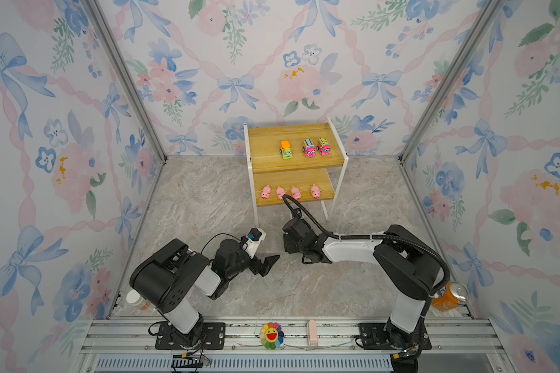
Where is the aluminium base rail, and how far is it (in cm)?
(337, 351), 73.7 cm
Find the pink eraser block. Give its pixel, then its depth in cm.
(313, 338), 72.7 cm
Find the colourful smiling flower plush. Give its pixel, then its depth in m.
(272, 334), 0.756 m
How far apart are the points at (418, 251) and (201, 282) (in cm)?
47.9
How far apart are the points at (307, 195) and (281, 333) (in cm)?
43.8
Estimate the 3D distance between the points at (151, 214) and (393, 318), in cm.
91.8
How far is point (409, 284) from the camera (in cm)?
48.8
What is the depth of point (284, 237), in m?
0.876
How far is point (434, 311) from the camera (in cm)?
80.3
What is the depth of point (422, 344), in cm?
74.0
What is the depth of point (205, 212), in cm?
103.6
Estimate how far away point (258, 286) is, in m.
0.852
